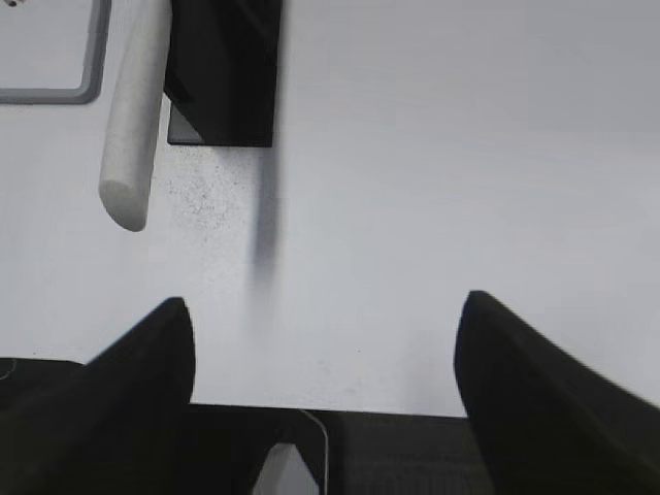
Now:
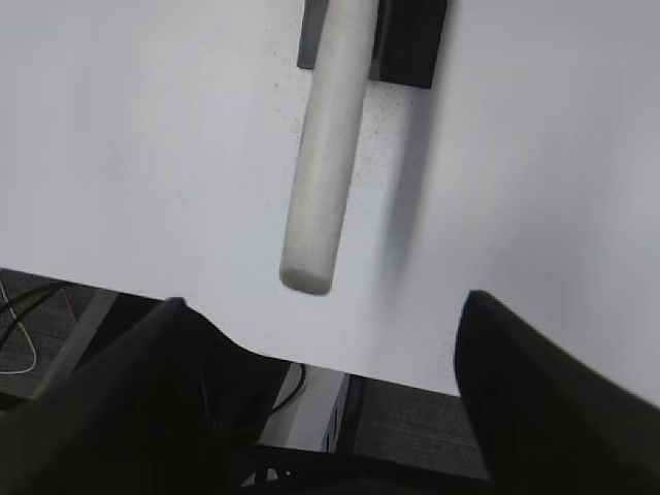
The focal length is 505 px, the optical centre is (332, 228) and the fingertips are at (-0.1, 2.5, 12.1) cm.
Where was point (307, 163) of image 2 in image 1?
[114, 106]
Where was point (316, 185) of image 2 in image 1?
[119, 115]
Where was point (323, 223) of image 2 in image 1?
[125, 143]
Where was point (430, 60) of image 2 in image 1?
[268, 125]
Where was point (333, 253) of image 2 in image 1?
[137, 168]
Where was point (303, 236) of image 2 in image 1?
[111, 156]
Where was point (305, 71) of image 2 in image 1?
[174, 145]
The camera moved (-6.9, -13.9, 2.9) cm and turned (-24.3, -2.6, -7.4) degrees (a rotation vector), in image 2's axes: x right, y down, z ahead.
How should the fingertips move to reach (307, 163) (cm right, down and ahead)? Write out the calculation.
Same point in image 1: (114, 106)
Lens distortion: small
Without the rotation = (114, 106) rotated by (24.3, 2.6, 7.4) degrees = (129, -194)
Disparity in y = -194 - 163 = -357 px
Pixels from centre = -194 - 228 = -422 px
Depth = (focal length * move down - pixels from centre * move ahead) / disparity = (505 * (-13.9) - (-422) * 2.9) / (-357) = (-7019.5 - (-1223.8)) / (-357) = -5795.7 / (-357) = 16.2 cm
Right of the camera = (x - centre x) * depth / focal length = (307 - 332) * 16.2 / 505 = -0.8 cm
Down from the camera = (y - centre y) * depth / focal length = (163 - 228) * 16.2 / 505 = -2.1 cm
Offset = (right, down, depth) - fingertips = (-0.8, -2.1, 16.2) - (-0.1, 2.5, 12.1) = (-0.7, -4.6, 4.1) cm
Is that point where the fingertips would close? no
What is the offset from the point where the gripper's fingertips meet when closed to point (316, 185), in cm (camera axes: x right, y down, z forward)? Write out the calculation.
Same point in image 1: (119, 115)
Lens distortion: small
Without the rotation = (119, 115) rotated by (24.3, 2.6, 7.4) degrees = (135, -180)
Disparity in y = -180 - 185 = -365 px
Pixels from centre = -180 - 228 = -408 px
Depth = (focal length * move down - pixels from centre * move ahead) / disparity = (505 * (-13.9) - (-408) * 2.9) / (-365) = (-7019.5 - (-1183.2)) / (-365) = -5836.3 / (-365) = 16.0 cm
Right of the camera = (x - centre x) * depth / focal length = (316 - 332) * 16.0 / 505 = -0.5 cm
Down from the camera = (y - centre y) * depth / focal length = (185 - 228) * 16.0 / 505 = -1.4 cm
Offset = (right, down, depth) - fingertips = (-0.5, -1.4, 16.0) - (-0.1, 2.5, 12.1) = (-0.4, -3.9, 3.9) cm
Is that point where the fingertips would close? no
